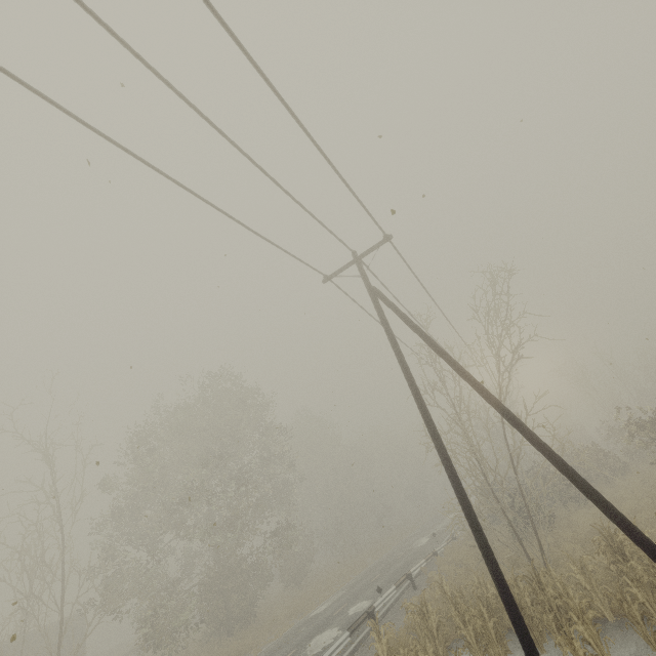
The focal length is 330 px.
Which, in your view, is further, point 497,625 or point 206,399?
point 206,399

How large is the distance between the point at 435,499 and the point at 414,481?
1874cm

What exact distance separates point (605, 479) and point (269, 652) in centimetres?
2318

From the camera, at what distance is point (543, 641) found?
30.3ft

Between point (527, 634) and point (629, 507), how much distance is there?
524 inches

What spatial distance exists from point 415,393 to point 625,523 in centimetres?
492

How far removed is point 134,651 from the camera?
105 ft

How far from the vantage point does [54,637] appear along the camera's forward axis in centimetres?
1848

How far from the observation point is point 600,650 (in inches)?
285

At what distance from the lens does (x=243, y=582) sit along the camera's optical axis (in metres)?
25.7

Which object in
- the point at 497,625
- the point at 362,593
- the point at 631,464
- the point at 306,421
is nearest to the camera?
the point at 497,625

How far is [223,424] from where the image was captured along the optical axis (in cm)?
2605

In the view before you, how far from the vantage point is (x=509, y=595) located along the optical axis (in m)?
7.24

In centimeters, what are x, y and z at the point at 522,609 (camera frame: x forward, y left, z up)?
(927, -549, -795)

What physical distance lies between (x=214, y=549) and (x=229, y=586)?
12.8 feet

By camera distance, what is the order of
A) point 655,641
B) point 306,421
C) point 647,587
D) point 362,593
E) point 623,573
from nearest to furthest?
1. point 655,641
2. point 647,587
3. point 623,573
4. point 362,593
5. point 306,421

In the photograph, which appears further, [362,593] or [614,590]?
[362,593]

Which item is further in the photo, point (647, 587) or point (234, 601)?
point (234, 601)

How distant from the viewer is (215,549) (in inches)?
909

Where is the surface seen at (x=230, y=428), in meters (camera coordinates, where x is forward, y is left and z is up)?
(25.41, 7.58, -7.82)

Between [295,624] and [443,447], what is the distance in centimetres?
1919
